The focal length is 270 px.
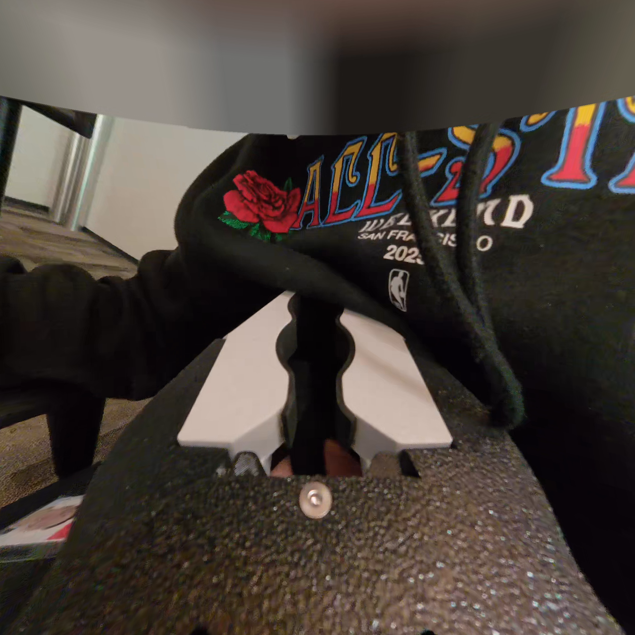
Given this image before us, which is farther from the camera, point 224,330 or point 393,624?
point 224,330

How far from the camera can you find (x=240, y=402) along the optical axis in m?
0.073

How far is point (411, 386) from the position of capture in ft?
0.258

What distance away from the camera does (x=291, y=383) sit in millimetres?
79

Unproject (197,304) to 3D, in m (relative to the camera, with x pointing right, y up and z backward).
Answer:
(-0.113, 0.012, -0.252)

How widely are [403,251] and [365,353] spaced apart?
4.3 cm

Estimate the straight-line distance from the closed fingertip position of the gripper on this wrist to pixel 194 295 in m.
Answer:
0.150

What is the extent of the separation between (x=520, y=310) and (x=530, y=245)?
0.020 metres

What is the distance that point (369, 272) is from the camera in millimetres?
111

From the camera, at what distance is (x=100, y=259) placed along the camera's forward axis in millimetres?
2438

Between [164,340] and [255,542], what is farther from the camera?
[164,340]

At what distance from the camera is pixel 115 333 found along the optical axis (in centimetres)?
25.6

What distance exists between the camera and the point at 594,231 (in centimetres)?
7.0

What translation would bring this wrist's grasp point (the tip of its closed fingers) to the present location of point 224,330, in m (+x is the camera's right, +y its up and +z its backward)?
(-0.089, -0.027, -0.104)

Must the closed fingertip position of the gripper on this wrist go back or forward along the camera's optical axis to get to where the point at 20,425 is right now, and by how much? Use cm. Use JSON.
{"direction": "forward", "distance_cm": 71.1}

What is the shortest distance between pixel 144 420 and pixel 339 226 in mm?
113

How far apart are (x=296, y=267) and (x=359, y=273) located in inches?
1.11

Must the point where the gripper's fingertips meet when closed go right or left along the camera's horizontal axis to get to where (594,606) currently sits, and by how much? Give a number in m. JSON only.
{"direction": "right", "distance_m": 0.043}

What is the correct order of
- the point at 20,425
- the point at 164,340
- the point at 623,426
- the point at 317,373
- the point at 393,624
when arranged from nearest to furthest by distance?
the point at 393,624 → the point at 623,426 → the point at 317,373 → the point at 164,340 → the point at 20,425

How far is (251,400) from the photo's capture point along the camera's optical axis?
0.074 m

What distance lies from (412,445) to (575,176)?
0.086 m

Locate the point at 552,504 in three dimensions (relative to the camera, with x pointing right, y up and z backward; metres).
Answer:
(0.074, -0.059, -0.084)

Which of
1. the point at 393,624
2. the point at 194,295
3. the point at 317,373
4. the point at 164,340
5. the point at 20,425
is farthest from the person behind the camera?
the point at 20,425

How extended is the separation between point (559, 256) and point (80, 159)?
13.162ft

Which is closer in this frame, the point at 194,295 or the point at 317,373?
the point at 317,373

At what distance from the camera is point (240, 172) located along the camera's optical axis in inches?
7.21

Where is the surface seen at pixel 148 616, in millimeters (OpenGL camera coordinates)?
(-24, -42, -38)
